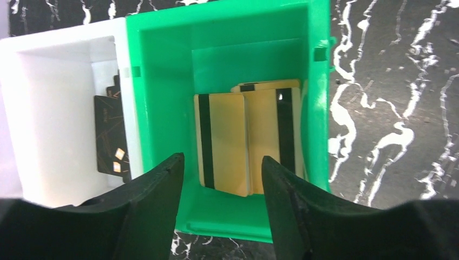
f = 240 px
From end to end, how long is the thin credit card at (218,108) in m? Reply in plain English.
From one end to the other, the thin credit card at (218,108) is roughly 0.087 meters.
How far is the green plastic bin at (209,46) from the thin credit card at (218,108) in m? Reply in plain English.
The real-world distance between the green plastic bin at (209,46) and the thin credit card at (218,108) is approximately 0.056 meters.
